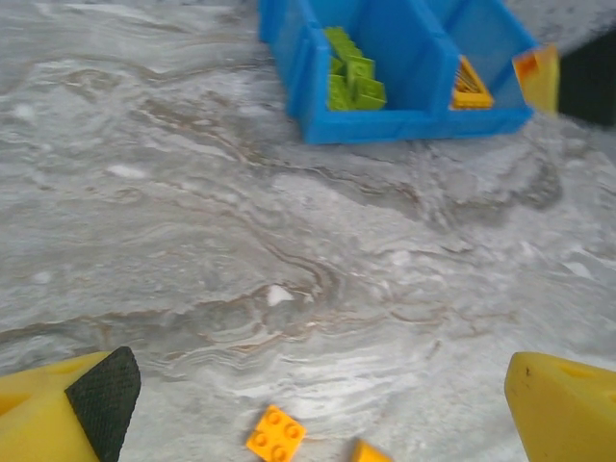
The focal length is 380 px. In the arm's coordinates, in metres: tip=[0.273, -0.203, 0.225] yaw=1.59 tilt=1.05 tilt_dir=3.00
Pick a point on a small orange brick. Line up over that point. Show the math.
Small orange brick: pixel (276, 437)
Going straight down, the gripper lands at: (236, 440)
Gap right in the picture ≈ 0.027 m
Gap up in the picture ≈ 0.001 m
Picture right, in the arm's axes = (cos(yaw), sin(yaw)) = (cos(1.59), sin(1.59)) = (-0.019, 1.000)
Picture up, in the arm's axes = (-sin(yaw), cos(yaw)) = (-1.000, -0.019)
Move = gap right * picture right + gap up * picture up = 0.027 * (-0.019, 1.000) + 0.001 * (-1.000, -0.019) = (-0.002, 0.027) m
Target = tip + move = (0.273, -0.203) + (-0.002, 0.027) = (0.271, -0.176) m
Length of the move = sqrt((-0.002)^2 + 0.027^2) = 0.027 m
Already lined up (within 0.02 m)? 0.027 >= 0.02, so no
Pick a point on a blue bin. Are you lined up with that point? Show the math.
Blue bin: pixel (416, 38)
Going straight down, the gripper lands at: (236, 440)
Gap right in the picture ≈ 0.145 m
Gap up in the picture ≈ 0.390 m
Picture right, in the arm's axes = (cos(yaw), sin(yaw)) = (cos(1.59), sin(1.59)) = (-0.019, 1.000)
Picture up, in the arm's axes = (-sin(yaw), cos(yaw)) = (-1.000, -0.019)
Move = gap right * picture right + gap up * picture up = 0.145 * (-0.019, 1.000) + 0.390 * (-1.000, -0.019) = (-0.393, 0.138) m
Target = tip + move = (0.273, -0.203) + (-0.393, 0.138) = (-0.120, -0.065) m
Length of the move = sqrt((-0.393)^2 + 0.138^2) = 0.417 m
Lined up (within 0.02 m)? 0.417 >= 0.02, so no
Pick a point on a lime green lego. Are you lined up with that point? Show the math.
Lime green lego: pixel (369, 91)
Going straight down, the gripper lands at: (236, 440)
Gap right in the picture ≈ 0.109 m
Gap up in the picture ≈ 0.358 m
Picture right, in the arm's axes = (cos(yaw), sin(yaw)) = (cos(1.59), sin(1.59)) = (-0.019, 1.000)
Picture up, in the arm's axes = (-sin(yaw), cos(yaw)) = (-1.000, -0.019)
Move = gap right * picture right + gap up * picture up = 0.109 * (-0.019, 1.000) + 0.358 * (-1.000, -0.019) = (-0.360, 0.102) m
Target = tip + move = (0.273, -0.203) + (-0.360, 0.102) = (-0.087, -0.101) m
Length of the move = sqrt((-0.360)^2 + 0.102^2) = 0.374 m
Lined up (within 0.02 m)? 0.374 >= 0.02, so no
